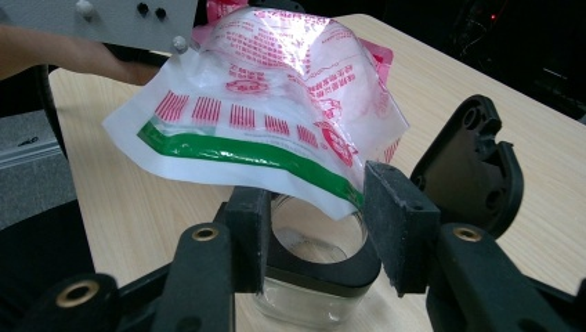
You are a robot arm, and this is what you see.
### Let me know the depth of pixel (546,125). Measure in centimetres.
About 41.2 centimetres.

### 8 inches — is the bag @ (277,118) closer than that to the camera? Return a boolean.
true

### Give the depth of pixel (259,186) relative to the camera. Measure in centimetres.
Roughly 9.3 centimetres from the viewpoint.

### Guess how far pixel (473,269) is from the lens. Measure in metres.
It's roughly 0.058 metres from the lens.

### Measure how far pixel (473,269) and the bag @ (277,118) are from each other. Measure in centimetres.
I get 9.0 centimetres.

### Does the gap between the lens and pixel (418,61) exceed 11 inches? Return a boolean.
true

